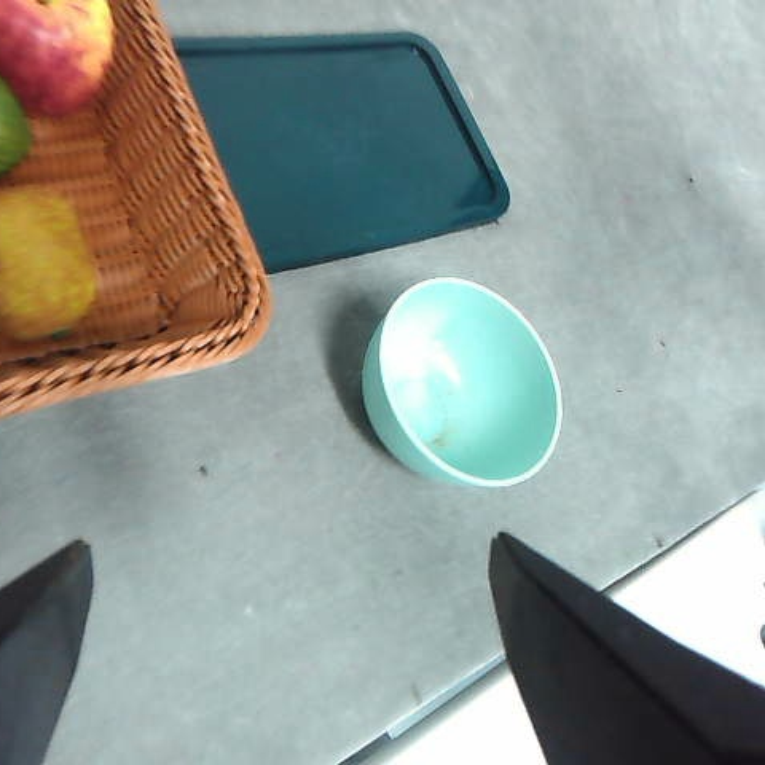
> If something struck the brown wicker basket at pixel (171,190) on its left as seen in the photo, would the brown wicker basket at pixel (171,190) move toward the edge or the middle of the frame?
the middle
> Which half of the frame is the worse place to drop a tool that must not touch the golden oval fruit, left or right?
left
> Suppose the image is rotated 180 degrees. Which of the red-yellow apple or the golden oval fruit would end up nearer the bottom edge?
the red-yellow apple
> Nudging the red-yellow apple sideways with fingers on its left side in the camera's view: away from the gripper or toward the gripper?
toward the gripper
> Suppose the golden oval fruit moved straight down the image without any sideways drift. Would it end up in the right half of the frame?
no
